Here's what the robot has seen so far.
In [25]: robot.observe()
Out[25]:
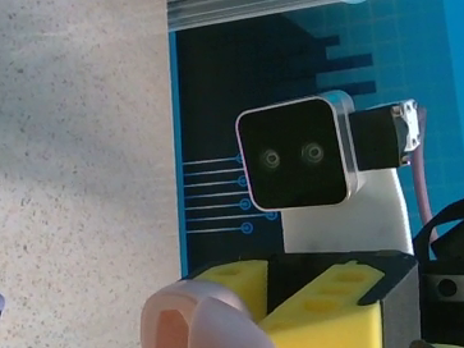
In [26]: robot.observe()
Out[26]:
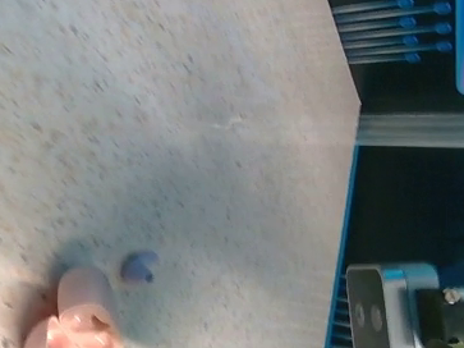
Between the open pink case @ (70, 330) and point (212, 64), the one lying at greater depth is point (212, 64).
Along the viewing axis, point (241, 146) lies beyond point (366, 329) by 20.2 cm.
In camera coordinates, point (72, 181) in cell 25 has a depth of 41.5 cm.
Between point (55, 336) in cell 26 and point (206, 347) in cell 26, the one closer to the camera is point (55, 336) in cell 26.
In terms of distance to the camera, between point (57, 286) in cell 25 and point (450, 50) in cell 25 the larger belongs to point (450, 50) in cell 25.
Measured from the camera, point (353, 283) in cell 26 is 21.8 cm away.
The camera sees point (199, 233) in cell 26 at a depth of 35.3 cm.
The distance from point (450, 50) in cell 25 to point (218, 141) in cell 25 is 36.6 cm.
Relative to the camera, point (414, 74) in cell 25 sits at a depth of 76.5 cm.
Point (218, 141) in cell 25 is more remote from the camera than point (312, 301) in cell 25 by 66.6 cm.
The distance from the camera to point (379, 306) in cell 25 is 12.7 cm.
